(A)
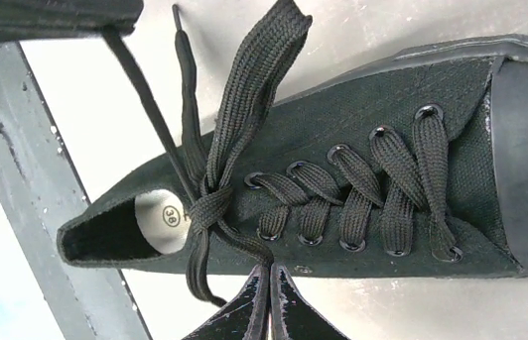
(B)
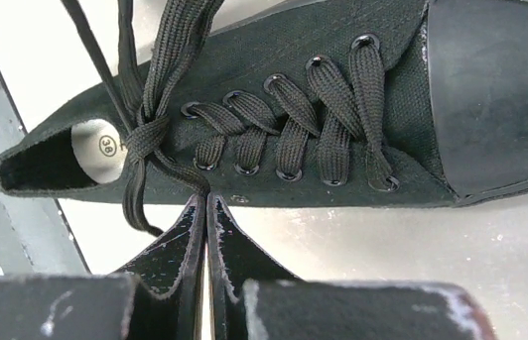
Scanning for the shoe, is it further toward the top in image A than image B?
no
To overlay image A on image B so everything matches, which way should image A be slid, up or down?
up
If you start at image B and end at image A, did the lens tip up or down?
up
